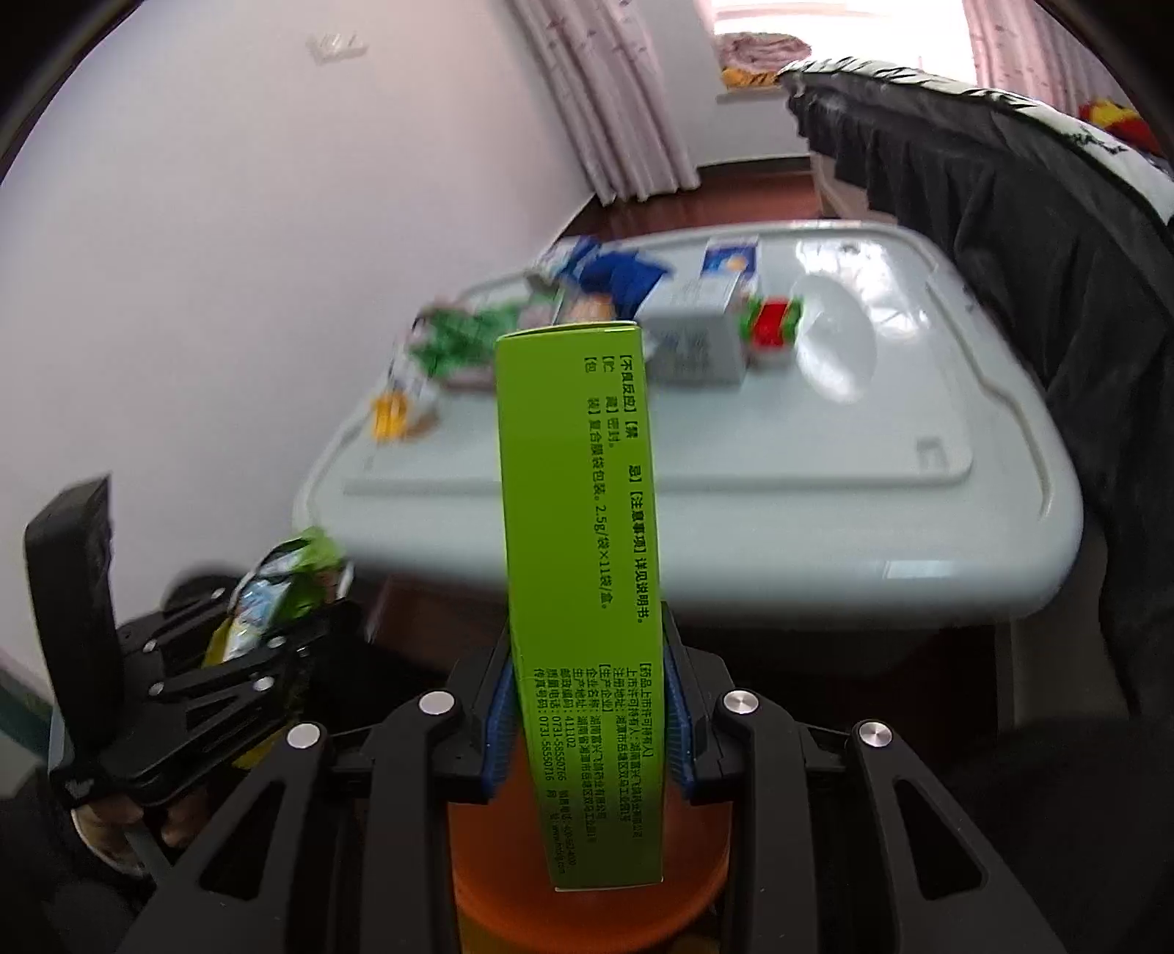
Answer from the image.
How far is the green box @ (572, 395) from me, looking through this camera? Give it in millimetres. From the viewpoint of this photo, the green box @ (572, 395) is 83 mm away.
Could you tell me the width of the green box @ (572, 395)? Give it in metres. To fit around the green box @ (572, 395), the fingers should spread 0.029 m.
